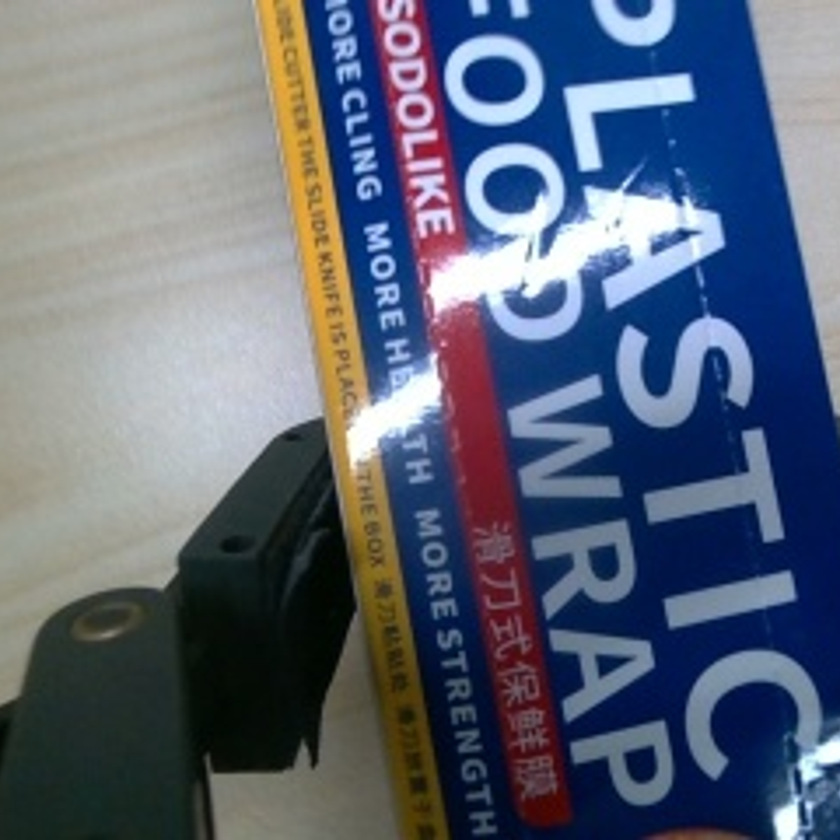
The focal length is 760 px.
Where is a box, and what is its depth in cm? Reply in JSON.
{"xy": [607, 351], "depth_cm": 7.8}
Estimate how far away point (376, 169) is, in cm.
7.7
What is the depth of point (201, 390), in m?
0.125
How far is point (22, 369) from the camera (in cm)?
12.3
